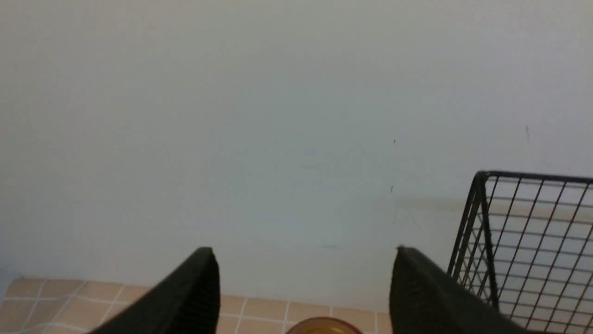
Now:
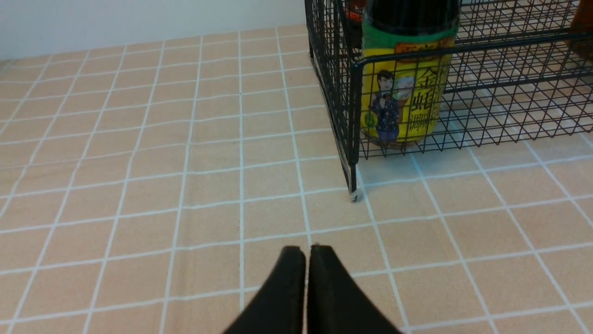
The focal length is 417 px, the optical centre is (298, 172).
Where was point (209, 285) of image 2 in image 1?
out of view
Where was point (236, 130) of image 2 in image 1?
out of view
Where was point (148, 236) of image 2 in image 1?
out of view
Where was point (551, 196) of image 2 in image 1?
out of view
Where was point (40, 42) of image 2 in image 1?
[115, 273]
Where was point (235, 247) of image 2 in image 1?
out of view
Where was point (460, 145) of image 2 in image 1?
out of view
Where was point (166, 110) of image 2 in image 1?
out of view
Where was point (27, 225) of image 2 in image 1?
out of view
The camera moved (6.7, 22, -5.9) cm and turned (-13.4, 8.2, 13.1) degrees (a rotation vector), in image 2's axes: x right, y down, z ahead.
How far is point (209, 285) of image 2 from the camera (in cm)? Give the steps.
Match in image 1: out of view, so can't triangulate
Depth by eye ≈ 27.3 cm
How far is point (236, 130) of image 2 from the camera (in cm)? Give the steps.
Match in image 1: out of view, so can't triangulate
Depth by eye ≈ 40.2 cm
